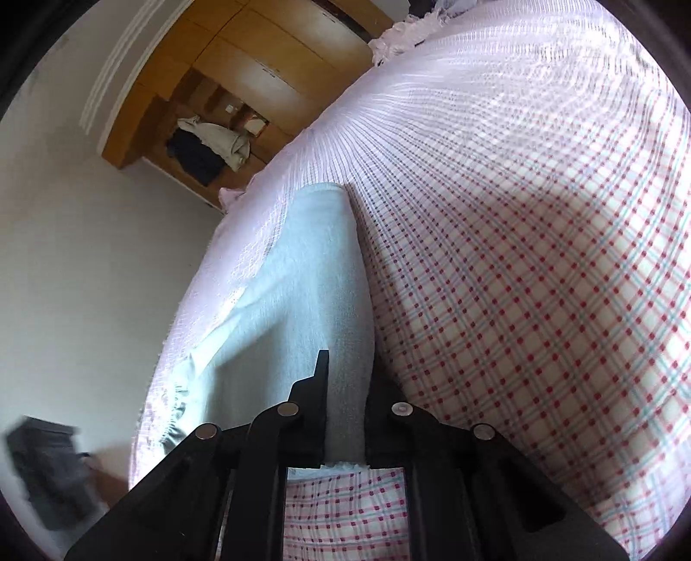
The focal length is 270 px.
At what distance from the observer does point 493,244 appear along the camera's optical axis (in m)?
0.095

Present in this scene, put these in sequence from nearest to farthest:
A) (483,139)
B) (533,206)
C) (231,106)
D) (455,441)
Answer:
(455,441) → (533,206) → (483,139) → (231,106)

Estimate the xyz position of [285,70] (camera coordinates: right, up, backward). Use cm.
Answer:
(-57.7, 205.4, -181.2)

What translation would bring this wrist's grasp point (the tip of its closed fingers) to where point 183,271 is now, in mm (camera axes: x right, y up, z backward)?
(-1540, 209, -2028)

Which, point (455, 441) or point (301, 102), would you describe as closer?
point (455, 441)

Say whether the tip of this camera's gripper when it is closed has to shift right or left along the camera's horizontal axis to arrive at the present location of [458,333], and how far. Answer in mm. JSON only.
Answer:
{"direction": "right", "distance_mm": 39}

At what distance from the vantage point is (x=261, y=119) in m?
2.250

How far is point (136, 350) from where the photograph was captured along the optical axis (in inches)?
55.37

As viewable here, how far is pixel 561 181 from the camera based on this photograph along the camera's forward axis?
79mm

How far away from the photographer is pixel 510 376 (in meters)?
0.067

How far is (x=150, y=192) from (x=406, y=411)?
3.347 meters

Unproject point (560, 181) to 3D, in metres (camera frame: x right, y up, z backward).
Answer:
(0.091, 0.046, -0.079)

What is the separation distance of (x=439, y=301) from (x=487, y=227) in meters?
0.040

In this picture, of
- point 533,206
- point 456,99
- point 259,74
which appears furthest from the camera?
point 259,74

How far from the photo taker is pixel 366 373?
0.327ft

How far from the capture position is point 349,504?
79mm

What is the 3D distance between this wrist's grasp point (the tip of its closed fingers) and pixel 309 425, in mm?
57

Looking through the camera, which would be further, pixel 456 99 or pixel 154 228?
pixel 154 228

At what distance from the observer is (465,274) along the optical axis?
10.0cm

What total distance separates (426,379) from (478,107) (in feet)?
0.654

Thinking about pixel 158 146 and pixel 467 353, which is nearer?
pixel 467 353

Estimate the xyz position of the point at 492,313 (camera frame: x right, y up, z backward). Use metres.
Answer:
(0.051, -0.008, -0.083)

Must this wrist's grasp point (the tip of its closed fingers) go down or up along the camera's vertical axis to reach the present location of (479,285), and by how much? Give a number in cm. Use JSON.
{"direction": "up", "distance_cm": 3.8}

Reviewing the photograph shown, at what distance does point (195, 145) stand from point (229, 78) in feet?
3.272

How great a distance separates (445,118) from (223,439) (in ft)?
0.831

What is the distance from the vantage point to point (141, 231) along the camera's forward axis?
1.952 meters

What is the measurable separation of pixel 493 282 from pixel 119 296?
228.1 centimetres
